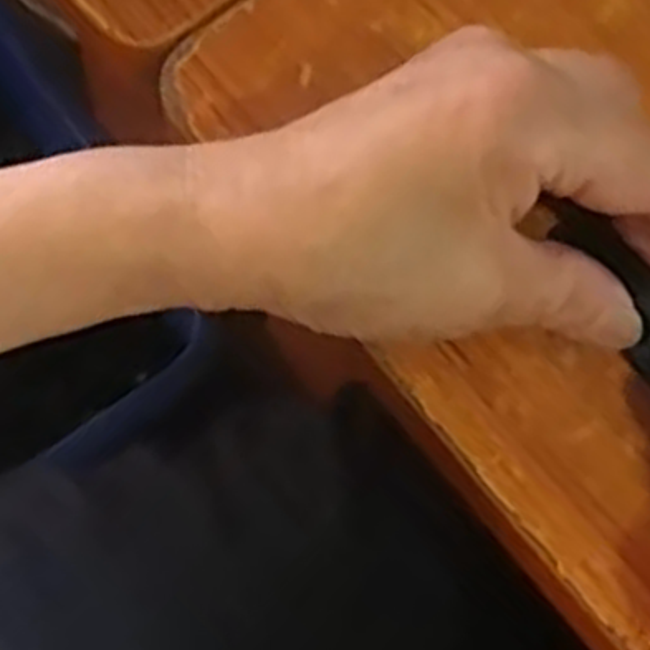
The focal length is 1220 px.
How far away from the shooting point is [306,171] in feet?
0.99

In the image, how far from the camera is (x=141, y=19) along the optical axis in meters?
0.37

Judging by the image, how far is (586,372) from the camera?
0.35 meters

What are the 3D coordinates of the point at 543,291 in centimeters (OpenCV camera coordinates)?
(5.7, -0.9, 32.6)

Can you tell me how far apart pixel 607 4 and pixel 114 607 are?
26.4 centimetres

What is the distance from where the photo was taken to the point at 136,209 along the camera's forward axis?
0.30 metres

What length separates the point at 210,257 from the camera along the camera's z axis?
0.989 ft

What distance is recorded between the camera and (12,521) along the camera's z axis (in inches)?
17.02

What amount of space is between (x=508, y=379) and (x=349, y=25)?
0.388 feet

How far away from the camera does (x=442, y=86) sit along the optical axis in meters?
0.30

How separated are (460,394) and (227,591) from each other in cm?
13.9

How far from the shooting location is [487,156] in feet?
0.97

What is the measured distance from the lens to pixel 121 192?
0.30 metres

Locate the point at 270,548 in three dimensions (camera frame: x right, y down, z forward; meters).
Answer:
(-0.020, 0.080, 0.441)

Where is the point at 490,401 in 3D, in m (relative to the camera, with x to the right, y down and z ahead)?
(0.046, 0.021, 0.350)

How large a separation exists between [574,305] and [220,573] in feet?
0.58

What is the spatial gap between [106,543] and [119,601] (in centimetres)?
2.1
